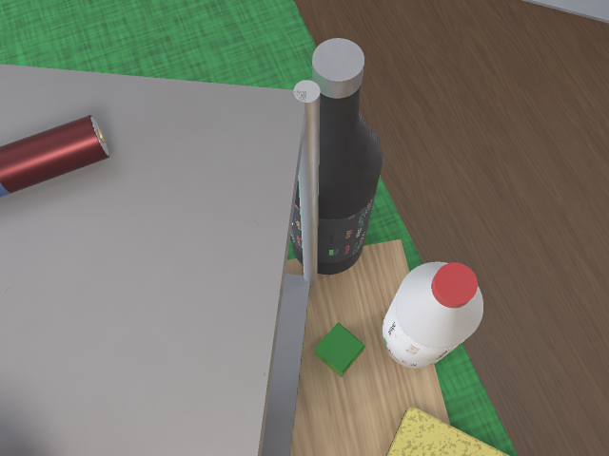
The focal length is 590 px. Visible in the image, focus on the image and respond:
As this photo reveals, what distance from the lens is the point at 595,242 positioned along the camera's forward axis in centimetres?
132.9

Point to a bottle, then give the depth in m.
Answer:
(341, 160), 0.407 m

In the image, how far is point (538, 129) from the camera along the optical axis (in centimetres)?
143.7

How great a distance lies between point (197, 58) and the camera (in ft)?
2.331

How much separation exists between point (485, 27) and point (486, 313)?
0.768 metres

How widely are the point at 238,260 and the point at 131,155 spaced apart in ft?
0.246

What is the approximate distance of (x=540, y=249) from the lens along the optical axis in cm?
132.6

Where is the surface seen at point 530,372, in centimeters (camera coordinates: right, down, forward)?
(46.8, 30.1, 122.8)

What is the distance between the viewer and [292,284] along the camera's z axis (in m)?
0.586

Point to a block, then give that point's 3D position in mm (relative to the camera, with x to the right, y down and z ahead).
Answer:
(339, 350), at (32, 112, 545)

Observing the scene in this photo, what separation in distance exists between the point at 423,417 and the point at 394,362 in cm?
6.2

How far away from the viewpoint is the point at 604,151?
4.635ft

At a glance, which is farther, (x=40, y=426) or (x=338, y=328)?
(x=338, y=328)

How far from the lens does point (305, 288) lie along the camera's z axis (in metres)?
0.585

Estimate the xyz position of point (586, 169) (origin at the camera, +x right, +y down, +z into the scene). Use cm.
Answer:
(66.5, -13.8, 139.6)

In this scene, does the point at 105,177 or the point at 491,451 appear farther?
the point at 491,451

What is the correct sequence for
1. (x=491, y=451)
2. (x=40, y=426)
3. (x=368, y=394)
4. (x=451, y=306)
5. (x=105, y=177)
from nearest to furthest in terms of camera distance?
1. (x=40, y=426)
2. (x=105, y=177)
3. (x=451, y=306)
4. (x=491, y=451)
5. (x=368, y=394)

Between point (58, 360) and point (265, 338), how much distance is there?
0.086 m

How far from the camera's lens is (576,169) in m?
1.397
